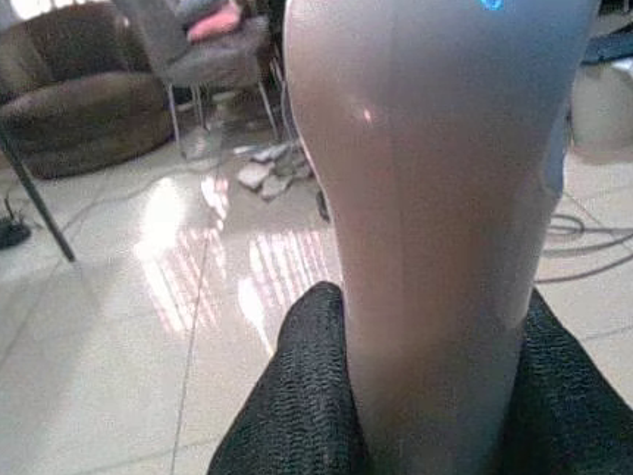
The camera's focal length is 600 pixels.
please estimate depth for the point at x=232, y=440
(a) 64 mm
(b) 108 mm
a
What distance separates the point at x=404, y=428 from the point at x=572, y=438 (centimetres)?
1.7 cm.
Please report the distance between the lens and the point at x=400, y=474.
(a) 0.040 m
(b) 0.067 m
b
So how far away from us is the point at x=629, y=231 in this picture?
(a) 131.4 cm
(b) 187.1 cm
a
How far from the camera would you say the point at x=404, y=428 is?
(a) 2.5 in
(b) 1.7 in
a
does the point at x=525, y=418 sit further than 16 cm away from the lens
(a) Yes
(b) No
b
